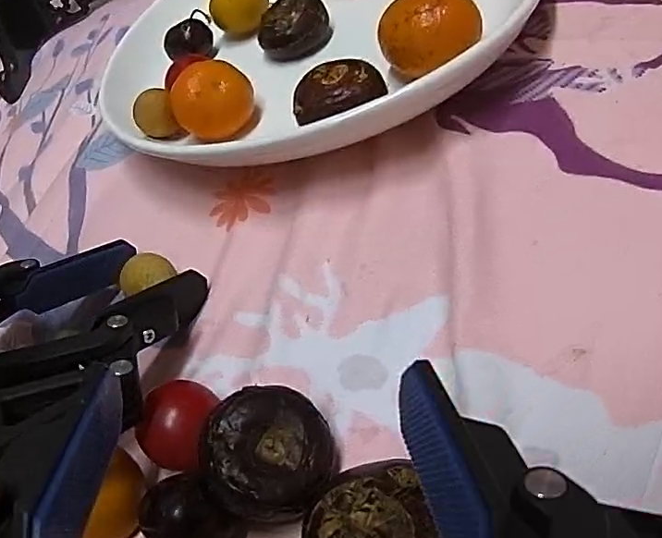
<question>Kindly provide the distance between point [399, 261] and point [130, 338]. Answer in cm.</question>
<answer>Around 9.5 cm.</answer>
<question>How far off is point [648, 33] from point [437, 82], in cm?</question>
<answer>Around 11.9 cm.</answer>
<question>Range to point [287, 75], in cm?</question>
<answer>Around 28.1 cm.</answer>
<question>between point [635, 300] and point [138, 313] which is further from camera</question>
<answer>Point [138, 313].</answer>
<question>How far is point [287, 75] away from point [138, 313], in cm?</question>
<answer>Around 15.5 cm.</answer>
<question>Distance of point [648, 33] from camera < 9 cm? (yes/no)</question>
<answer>No.</answer>
